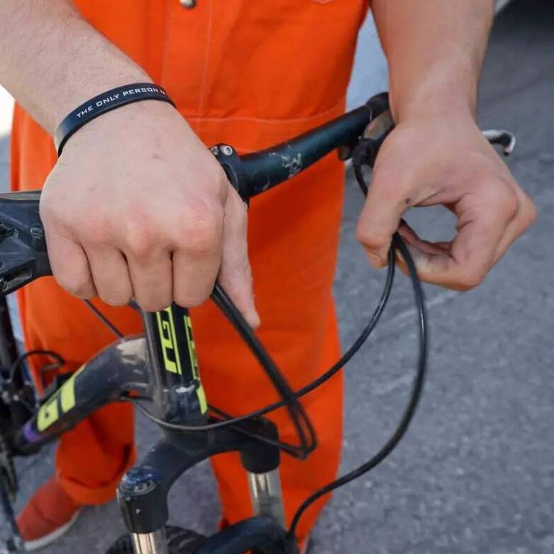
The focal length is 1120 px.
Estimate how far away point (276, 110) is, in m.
1.035
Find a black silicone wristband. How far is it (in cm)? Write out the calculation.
Location: (106, 106)
Opposite edges: (54, 131), (158, 85)
Size in pixels = sqrt((158 - 54)^2 + (131 - 85)^2) = 114 px
Physical size ≈ 7.8 cm
Distance from the camera = focal length * physical size / size in pixels = 1120 * 7.8 / 114 = 76.6 cm
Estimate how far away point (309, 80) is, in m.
1.017
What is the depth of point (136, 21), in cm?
98.8
